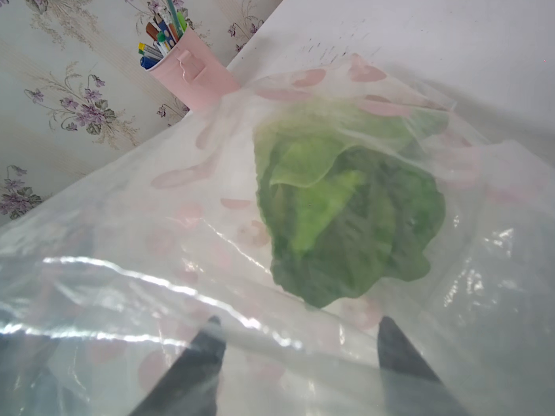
What lateral offset do the fingertips have to make up to be aligned with the pink pen cup, in mm?
160 mm left
by how far is the pink pen cup above or below the gripper axis in the wrist cam image
(in mm)
46 mm up
How far must you still advance to be level with the pink pen cup, in mm?
351 mm
